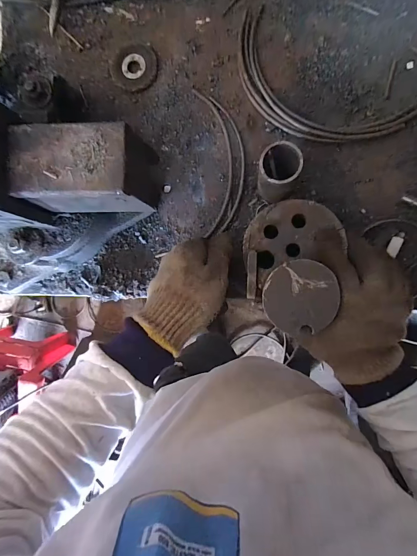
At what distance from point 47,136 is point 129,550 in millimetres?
305

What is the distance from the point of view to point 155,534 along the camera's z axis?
164 mm

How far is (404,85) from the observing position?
35.3 centimetres

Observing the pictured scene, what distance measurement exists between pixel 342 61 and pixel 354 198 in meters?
0.161

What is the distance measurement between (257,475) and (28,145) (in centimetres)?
33.1

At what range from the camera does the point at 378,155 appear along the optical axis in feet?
1.171

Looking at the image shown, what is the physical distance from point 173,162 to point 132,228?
0.099 m

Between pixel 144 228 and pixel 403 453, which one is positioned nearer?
pixel 403 453

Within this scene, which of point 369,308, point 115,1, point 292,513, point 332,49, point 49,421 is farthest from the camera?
point 115,1

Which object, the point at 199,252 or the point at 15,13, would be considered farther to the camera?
the point at 15,13

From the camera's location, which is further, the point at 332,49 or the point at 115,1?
the point at 115,1

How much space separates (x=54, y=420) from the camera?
0.253 m

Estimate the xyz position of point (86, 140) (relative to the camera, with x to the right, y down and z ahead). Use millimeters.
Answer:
(-106, -119, 269)

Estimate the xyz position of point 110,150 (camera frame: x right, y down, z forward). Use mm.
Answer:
(-85, -110, 268)

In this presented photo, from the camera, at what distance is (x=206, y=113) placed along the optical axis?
389 mm

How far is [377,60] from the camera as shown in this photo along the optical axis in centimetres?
35.6

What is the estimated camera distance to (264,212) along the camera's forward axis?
1.103 feet

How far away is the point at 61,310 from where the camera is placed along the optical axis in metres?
1.375

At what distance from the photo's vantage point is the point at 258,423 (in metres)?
0.273

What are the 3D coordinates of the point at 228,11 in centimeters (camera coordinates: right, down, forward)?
(2.4, -32.7, 38.2)

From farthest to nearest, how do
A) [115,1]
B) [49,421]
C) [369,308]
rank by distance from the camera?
1. [115,1]
2. [369,308]
3. [49,421]

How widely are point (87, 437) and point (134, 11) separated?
0.496m

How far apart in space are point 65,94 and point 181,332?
31.2 cm
